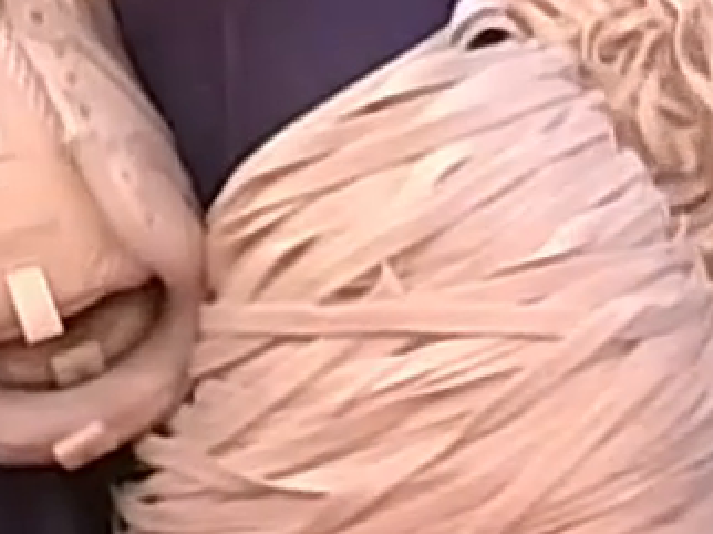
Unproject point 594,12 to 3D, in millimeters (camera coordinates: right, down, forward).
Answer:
(127, -136, 880)

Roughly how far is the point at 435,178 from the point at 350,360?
0.178ft

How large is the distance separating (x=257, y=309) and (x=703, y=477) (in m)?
0.132

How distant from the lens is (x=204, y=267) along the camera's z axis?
481 mm

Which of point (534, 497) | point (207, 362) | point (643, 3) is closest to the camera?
point (534, 497)

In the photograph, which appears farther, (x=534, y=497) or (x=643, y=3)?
(x=643, y=3)

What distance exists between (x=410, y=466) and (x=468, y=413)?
0.021 meters

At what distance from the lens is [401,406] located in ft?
1.424

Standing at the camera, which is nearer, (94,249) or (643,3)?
(94,249)

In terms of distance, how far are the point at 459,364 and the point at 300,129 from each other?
0.080 metres

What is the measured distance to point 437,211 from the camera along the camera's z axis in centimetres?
44.1

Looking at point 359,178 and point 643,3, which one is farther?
point 643,3

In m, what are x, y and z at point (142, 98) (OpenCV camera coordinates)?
(-0.065, -0.051, 0.493)

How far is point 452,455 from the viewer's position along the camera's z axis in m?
0.432

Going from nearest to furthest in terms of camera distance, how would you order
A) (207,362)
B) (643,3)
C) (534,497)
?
(534,497) → (207,362) → (643,3)

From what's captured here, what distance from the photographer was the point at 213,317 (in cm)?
47.5

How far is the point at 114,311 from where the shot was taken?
19.38 inches

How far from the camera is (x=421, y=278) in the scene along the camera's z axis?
0.444 m

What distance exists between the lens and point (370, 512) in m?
0.433

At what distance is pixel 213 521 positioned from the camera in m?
0.462

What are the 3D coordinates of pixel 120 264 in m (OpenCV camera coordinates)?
(-0.068, -0.001, 0.468)

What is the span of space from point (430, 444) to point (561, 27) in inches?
19.08

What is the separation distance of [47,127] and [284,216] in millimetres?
74
